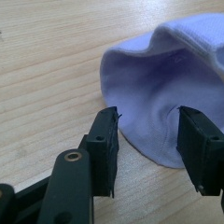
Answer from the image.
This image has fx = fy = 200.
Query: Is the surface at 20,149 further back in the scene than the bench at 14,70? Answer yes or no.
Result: no
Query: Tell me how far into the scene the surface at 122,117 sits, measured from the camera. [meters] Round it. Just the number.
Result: 0.11
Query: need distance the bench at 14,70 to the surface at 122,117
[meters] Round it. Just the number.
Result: 0.09
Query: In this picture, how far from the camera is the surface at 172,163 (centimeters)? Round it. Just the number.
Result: 11
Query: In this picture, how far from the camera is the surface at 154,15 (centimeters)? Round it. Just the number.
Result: 18
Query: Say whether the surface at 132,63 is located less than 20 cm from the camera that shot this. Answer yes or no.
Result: yes
